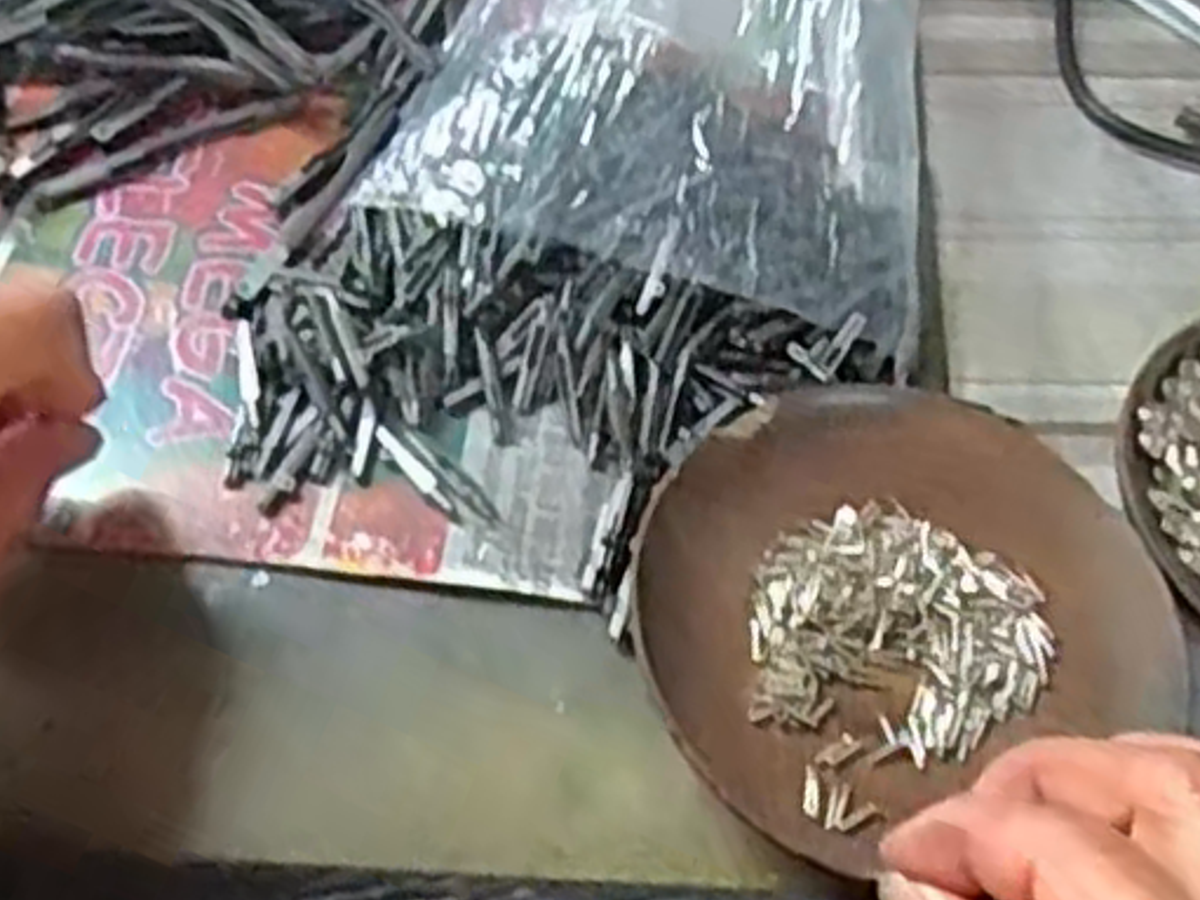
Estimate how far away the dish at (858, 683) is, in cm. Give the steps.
Edge pixels: (670, 734), (1125, 518)
Physical size ≈ 11.1 cm
Size in pixels = √((1125 − 670)² + (734 − 518)²) = 504 px
Focal length ≈ 1410 px
Depth = focal length × physical size ÷ size in pixels = 1410 × 11.1 ÷ 504 = 31.1 cm
